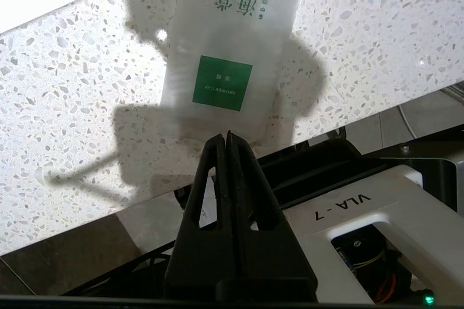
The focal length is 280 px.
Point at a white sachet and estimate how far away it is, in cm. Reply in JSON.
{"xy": [224, 82], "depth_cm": 16.0}
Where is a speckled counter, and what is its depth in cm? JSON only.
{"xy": [35, 129], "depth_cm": 17.3}
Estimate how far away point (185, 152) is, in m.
0.189
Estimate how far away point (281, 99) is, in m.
0.180
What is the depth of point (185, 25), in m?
0.149
